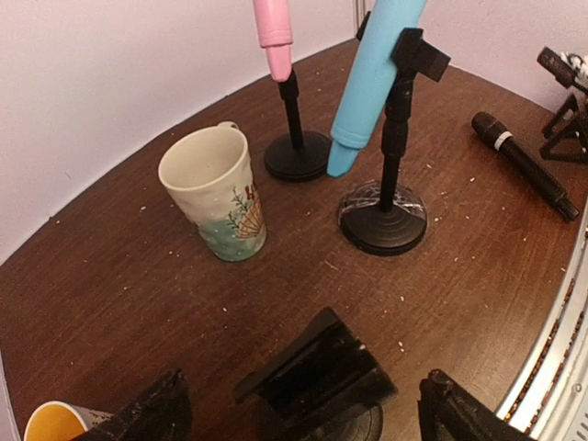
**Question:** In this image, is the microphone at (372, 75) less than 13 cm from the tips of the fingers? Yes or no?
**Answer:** No.

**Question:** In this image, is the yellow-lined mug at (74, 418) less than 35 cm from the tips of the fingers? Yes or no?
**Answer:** Yes.

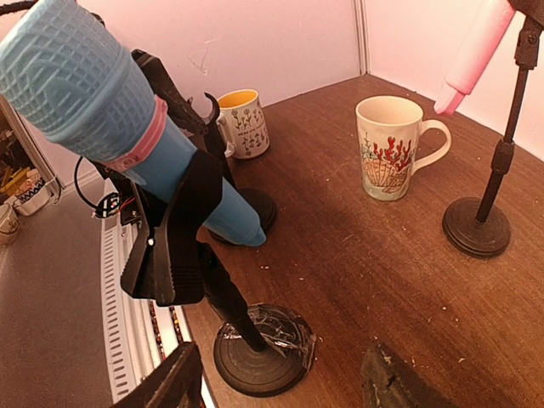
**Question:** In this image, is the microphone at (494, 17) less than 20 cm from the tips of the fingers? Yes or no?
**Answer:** No.

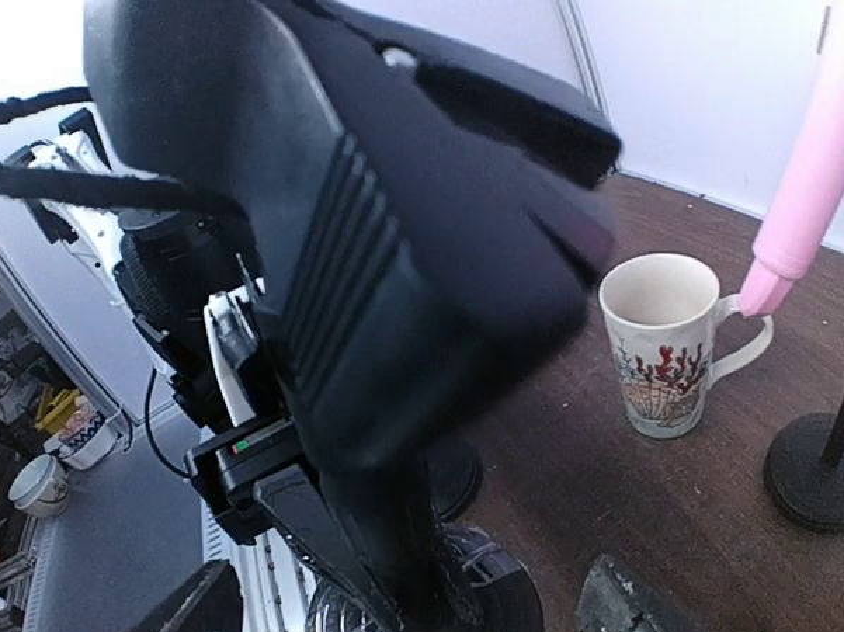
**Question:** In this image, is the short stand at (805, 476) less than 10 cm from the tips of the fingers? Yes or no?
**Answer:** No.

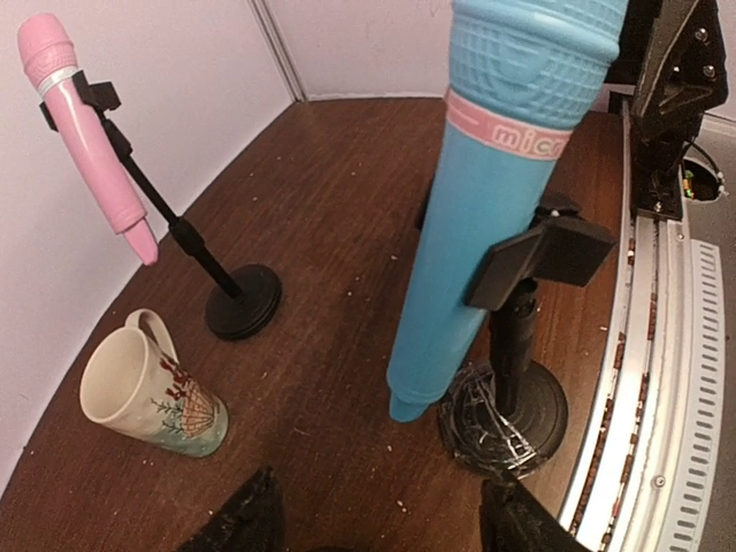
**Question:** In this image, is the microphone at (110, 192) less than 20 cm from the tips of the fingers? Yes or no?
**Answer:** No.

